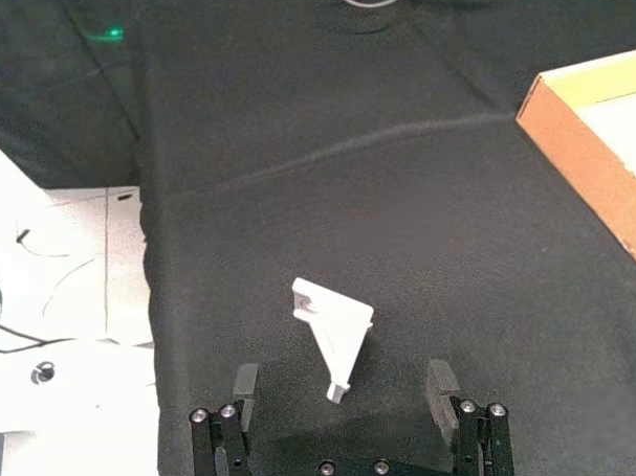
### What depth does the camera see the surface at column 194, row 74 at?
33.4 cm, roughly.

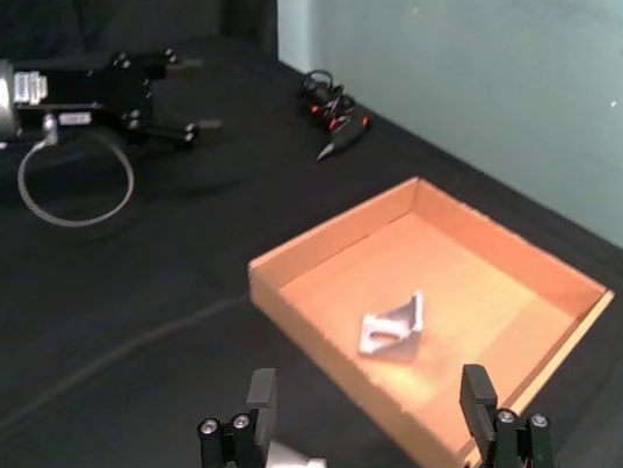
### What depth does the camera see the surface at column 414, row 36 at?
87.5 cm, roughly.

